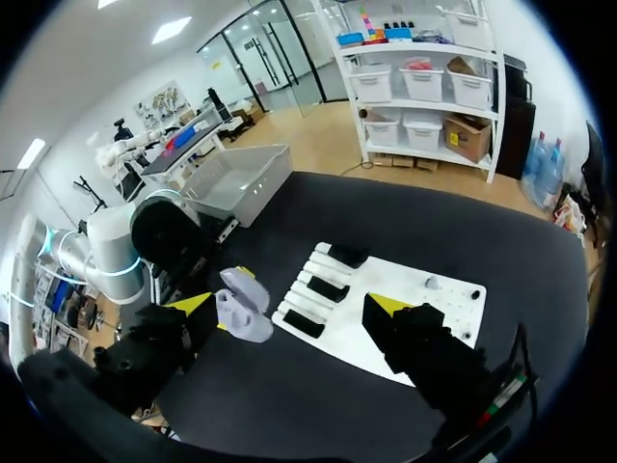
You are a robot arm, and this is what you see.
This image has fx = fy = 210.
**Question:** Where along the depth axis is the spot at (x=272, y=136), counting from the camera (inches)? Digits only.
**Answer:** 111.6

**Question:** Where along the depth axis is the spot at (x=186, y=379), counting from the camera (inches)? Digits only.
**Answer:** 10.0

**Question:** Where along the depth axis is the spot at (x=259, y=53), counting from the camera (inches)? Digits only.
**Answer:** 109.6

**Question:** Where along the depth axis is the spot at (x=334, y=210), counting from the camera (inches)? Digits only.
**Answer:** 15.9

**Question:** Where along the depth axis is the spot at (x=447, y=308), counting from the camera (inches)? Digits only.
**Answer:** 7.9

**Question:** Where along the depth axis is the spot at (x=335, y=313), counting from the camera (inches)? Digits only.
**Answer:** 10.4

